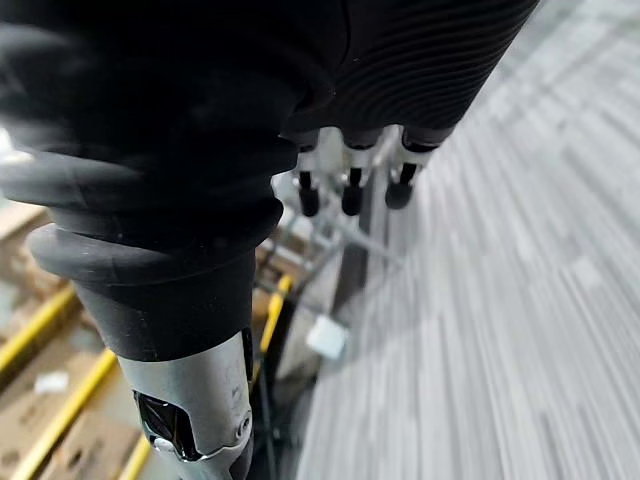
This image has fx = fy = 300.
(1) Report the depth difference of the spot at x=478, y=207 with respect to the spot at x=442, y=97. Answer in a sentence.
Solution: The gap is 89.7 centimeters.
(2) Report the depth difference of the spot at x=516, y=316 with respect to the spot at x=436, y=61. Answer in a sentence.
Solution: The gap is 62.0 centimeters.
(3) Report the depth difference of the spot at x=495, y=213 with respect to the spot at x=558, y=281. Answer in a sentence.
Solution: The gap is 25.8 centimeters.
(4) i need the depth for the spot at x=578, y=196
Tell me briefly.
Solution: Roughly 70.3 centimeters.
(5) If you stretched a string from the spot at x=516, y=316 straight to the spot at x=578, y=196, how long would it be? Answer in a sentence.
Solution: The distance is about 31.9 centimeters.
